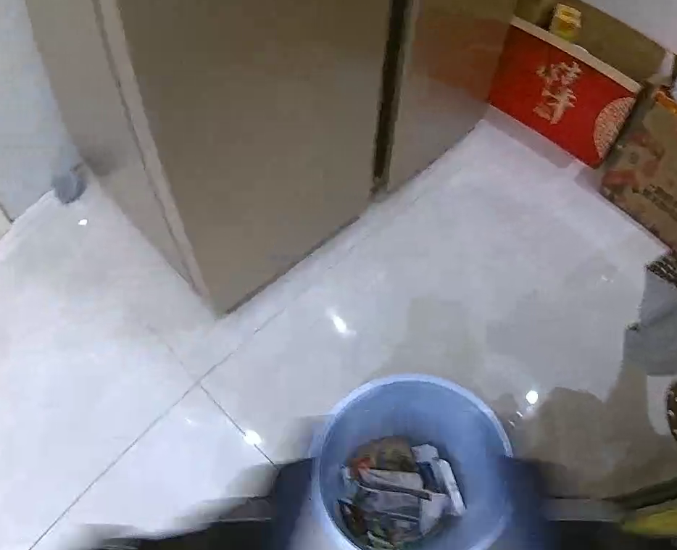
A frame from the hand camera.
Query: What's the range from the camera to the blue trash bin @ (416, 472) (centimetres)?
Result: 61.5 cm
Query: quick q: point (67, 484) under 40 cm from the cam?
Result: No
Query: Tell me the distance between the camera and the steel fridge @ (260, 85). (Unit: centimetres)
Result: 55.6 cm
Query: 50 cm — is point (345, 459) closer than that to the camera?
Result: No
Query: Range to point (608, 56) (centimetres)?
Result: 105.9 cm
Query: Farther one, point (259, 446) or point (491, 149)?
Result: Point (491, 149)
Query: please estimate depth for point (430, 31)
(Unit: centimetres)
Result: 72.6 cm
